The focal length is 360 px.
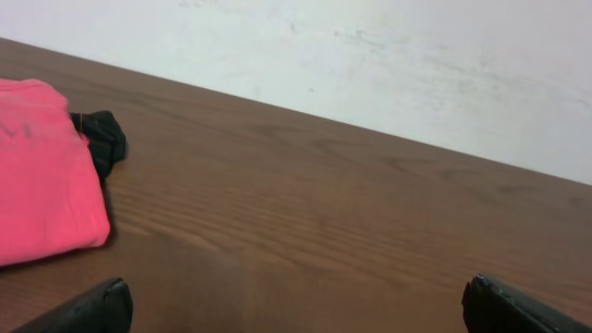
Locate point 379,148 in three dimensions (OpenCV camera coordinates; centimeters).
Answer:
(13.6, -2.9, 57.5)

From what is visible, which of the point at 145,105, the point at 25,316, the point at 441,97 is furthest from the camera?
the point at 441,97

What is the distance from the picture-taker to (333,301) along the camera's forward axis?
0.989 feet

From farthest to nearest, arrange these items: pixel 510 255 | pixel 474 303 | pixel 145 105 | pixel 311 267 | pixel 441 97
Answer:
pixel 441 97
pixel 145 105
pixel 510 255
pixel 311 267
pixel 474 303

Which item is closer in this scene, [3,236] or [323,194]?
[3,236]

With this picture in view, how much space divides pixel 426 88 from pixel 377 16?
14.4 cm

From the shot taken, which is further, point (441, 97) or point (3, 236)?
point (441, 97)

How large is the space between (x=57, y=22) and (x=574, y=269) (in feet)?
2.69

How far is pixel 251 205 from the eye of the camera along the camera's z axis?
383 millimetres

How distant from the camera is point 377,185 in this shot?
1.571 feet

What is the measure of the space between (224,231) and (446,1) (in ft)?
1.50

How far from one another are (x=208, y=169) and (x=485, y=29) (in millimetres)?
459

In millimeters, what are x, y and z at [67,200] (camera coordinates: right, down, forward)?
(-180, 27, 277)

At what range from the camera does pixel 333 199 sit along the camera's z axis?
0.43 meters

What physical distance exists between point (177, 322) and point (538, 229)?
482mm

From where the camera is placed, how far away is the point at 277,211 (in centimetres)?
38.4

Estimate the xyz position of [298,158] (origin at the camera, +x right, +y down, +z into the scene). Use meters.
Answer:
(0.003, -0.011, 0.487)

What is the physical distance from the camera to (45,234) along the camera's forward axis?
0.832 ft

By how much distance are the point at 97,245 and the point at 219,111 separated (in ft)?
1.02

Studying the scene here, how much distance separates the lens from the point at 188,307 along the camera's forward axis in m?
0.27

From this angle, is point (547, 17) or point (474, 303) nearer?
point (474, 303)

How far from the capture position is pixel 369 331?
28.6 cm

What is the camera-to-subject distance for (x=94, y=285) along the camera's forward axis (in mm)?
263
